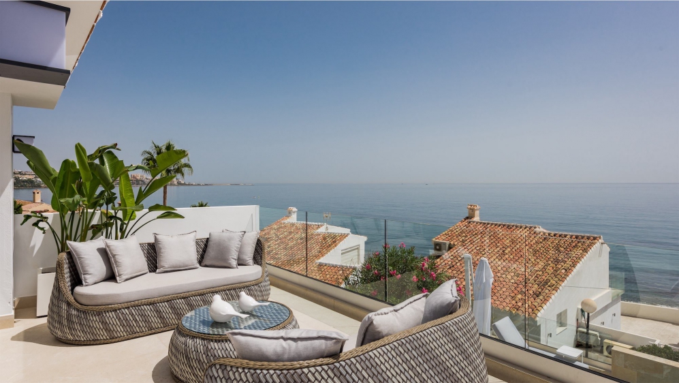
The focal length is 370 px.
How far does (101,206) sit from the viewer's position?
454 cm

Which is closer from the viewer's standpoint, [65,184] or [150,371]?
[150,371]

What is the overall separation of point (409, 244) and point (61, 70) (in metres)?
3.46

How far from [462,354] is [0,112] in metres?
4.57

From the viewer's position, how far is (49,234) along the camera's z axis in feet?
14.8

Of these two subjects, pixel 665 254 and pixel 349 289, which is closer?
pixel 665 254

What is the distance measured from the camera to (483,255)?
315 centimetres

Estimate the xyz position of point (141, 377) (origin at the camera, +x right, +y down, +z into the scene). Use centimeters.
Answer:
(-146, 137, 274)

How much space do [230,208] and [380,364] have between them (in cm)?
502

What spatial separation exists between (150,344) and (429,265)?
2649 mm

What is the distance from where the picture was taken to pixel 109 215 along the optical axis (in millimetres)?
4512

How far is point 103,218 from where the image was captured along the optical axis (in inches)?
191

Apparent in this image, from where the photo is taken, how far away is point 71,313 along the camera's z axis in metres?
3.22

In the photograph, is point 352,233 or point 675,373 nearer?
point 675,373

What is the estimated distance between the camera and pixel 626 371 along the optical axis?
2303 millimetres

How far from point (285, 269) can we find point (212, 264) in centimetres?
129

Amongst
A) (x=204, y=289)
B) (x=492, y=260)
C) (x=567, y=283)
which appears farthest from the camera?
(x=204, y=289)

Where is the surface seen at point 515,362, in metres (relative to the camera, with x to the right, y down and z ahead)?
(1.32, 1.28, 2.78)

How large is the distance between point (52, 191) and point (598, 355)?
205 inches

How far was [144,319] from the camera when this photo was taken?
3.44 m

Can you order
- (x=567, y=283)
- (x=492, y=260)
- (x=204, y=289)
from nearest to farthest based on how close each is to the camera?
1. (x=567, y=283)
2. (x=492, y=260)
3. (x=204, y=289)

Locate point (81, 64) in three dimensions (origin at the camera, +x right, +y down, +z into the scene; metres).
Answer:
(-15.34, -7.55, 22.00)

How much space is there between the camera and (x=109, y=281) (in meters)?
3.59
